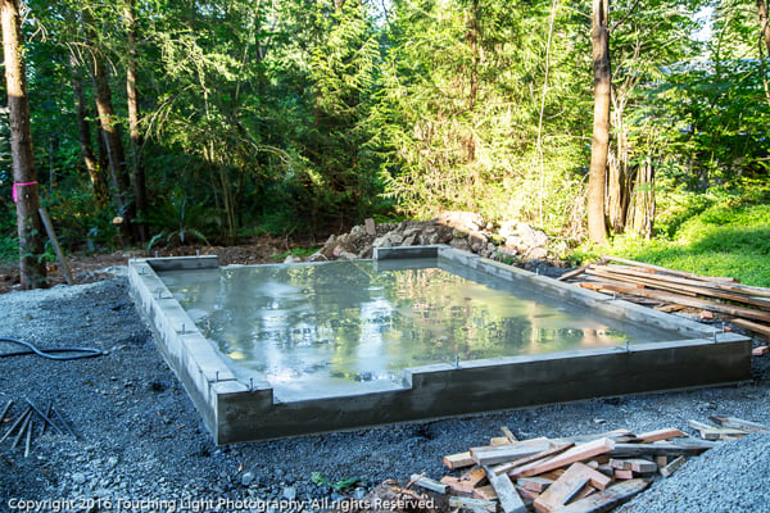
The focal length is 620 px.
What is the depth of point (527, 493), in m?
2.705
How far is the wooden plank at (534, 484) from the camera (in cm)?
275.4
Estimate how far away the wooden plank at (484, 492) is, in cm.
277.1
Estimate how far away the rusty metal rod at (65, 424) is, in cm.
351.4
